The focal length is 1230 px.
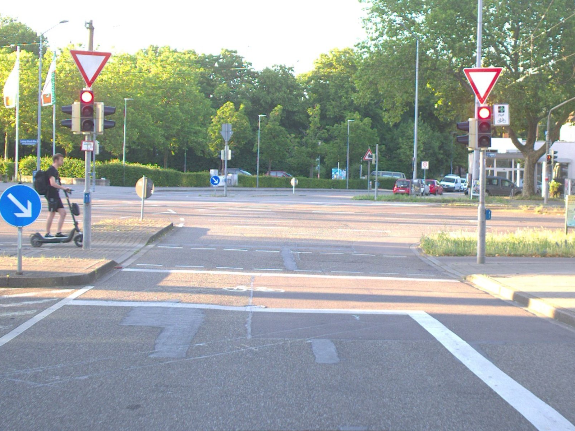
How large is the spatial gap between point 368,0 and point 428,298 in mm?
64504

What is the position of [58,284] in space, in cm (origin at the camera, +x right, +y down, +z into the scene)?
(-315, 94, 1699)

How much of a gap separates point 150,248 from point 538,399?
17.1m

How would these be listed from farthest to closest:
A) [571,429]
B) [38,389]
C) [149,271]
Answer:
[149,271] → [38,389] → [571,429]

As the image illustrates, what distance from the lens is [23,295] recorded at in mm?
16605

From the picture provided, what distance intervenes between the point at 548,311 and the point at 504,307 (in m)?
0.75

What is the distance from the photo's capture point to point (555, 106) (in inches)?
2863

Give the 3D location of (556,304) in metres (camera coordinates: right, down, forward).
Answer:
(3.42, 1.12, 15.65)

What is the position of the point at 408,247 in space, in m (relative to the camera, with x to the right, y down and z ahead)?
(2.90, 0.76, 29.54)

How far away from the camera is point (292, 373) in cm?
1017

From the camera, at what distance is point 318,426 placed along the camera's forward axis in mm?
7934

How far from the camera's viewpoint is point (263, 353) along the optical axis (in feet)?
37.0

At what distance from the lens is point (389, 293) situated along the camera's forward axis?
17.9 metres

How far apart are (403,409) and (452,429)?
75cm

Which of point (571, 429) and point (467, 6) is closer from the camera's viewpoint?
point (571, 429)

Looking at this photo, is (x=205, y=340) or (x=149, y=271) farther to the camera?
(x=149, y=271)

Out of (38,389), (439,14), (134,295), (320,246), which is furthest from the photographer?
(439,14)

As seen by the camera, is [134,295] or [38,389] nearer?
[38,389]

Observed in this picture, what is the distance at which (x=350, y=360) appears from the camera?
11.0 metres

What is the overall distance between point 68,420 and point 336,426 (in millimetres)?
1725

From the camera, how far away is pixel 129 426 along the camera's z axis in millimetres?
7885

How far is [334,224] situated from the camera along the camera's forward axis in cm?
3798

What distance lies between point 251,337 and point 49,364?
2.65m
